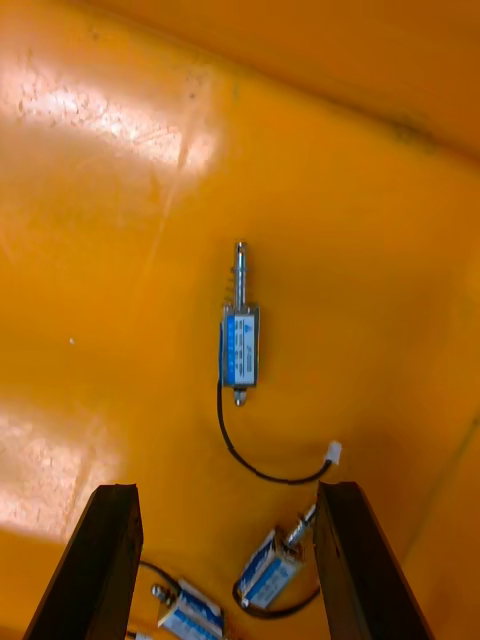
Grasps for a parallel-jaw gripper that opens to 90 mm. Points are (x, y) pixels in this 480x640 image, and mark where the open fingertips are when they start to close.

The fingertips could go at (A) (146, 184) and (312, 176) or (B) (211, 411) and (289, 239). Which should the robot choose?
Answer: B

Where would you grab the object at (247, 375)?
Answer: [[193, 312], [283, 313]]

